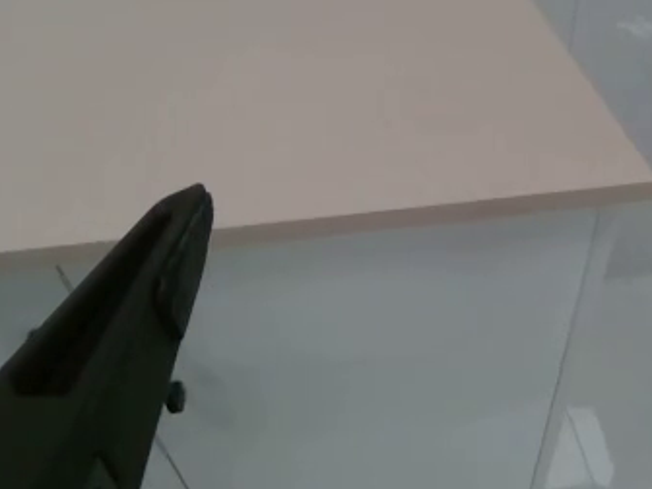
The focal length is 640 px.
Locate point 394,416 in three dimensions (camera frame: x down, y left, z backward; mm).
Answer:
(154, -63, -565)

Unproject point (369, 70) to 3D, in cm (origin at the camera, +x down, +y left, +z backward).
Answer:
(-14.6, -3.7, -52.6)

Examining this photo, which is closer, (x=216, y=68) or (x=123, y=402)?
(x=123, y=402)

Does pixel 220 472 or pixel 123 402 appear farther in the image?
pixel 220 472

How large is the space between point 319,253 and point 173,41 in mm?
308

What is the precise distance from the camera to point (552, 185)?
15.46 inches

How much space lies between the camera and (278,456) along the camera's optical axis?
619 millimetres

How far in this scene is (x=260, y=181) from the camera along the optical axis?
1.419ft

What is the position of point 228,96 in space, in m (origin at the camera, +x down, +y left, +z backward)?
(-0.120, 0.078, -0.520)

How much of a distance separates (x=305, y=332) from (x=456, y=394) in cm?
16.1

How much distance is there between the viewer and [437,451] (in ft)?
2.04

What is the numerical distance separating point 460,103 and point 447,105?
1.1 cm

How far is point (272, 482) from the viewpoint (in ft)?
2.16

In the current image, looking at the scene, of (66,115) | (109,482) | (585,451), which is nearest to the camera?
(109,482)

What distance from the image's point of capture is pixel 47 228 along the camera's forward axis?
1.399 feet

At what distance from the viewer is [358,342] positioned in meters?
0.48

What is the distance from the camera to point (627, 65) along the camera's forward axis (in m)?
0.96

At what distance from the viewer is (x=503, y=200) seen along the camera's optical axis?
0.39 metres

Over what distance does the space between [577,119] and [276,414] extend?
1.140ft

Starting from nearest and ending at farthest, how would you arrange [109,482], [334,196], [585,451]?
[109,482], [334,196], [585,451]

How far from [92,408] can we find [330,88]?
457 millimetres

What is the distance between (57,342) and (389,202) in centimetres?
32.6
